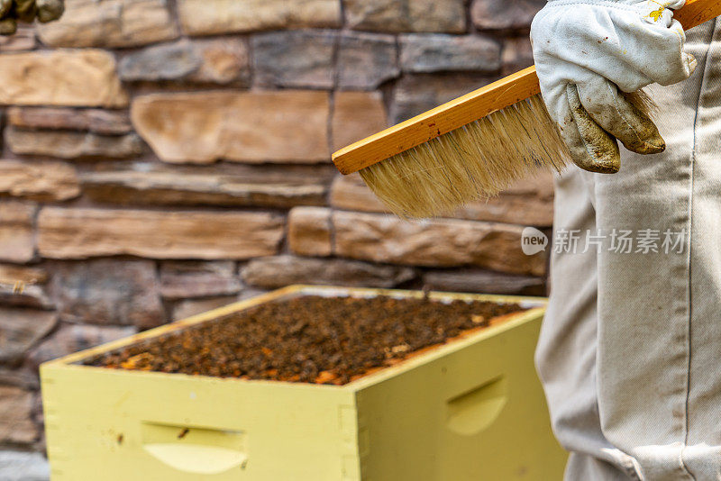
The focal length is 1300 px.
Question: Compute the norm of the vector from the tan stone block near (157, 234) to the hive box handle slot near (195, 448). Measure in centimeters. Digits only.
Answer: 58.3

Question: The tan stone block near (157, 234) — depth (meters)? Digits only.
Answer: 2.097

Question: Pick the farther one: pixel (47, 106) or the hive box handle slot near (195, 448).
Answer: pixel (47, 106)

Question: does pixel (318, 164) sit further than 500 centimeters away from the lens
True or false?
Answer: false

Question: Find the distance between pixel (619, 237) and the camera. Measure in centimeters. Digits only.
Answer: 125.3

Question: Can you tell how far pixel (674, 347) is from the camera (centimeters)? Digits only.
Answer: 125.1

